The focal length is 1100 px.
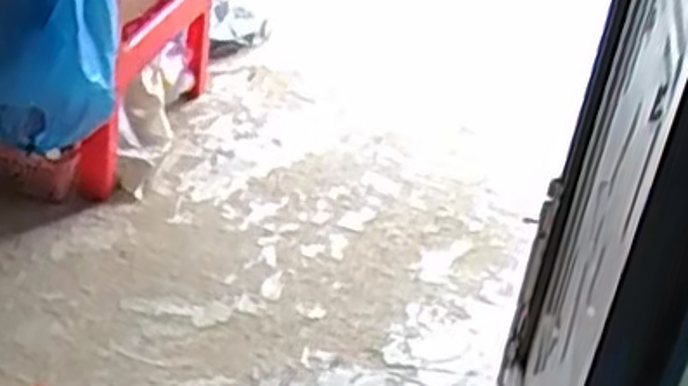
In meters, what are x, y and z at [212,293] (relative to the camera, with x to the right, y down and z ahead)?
(-0.184, 0.141, 1.541)

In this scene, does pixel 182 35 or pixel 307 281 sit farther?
pixel 182 35

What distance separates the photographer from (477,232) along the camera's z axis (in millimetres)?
1736

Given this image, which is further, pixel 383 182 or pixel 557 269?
pixel 383 182

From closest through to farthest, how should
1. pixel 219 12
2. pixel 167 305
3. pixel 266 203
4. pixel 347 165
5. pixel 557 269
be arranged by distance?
pixel 557 269 < pixel 167 305 < pixel 266 203 < pixel 347 165 < pixel 219 12

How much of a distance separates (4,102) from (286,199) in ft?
1.694

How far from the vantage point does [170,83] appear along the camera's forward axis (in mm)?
1930

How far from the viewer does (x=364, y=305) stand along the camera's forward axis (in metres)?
1.557

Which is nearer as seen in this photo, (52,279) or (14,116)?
(14,116)

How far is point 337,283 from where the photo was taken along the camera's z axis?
62.68 inches

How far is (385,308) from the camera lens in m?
1.557

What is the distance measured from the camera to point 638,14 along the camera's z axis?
3.459ft

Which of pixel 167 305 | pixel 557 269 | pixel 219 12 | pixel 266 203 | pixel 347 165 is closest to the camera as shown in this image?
pixel 557 269

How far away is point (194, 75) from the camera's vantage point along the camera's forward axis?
193.8 cm

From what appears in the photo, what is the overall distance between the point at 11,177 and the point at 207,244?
32.2 centimetres

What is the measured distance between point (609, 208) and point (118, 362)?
667 millimetres

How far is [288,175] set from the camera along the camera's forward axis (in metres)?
1.833

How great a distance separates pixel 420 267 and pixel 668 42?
31.35 inches

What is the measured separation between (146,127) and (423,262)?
0.501 m

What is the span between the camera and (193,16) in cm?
193.6

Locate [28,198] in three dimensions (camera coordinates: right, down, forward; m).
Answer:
(-0.481, 0.008, 1.663)

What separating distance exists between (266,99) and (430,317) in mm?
695

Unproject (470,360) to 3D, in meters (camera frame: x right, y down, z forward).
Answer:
(0.169, 0.225, 1.494)
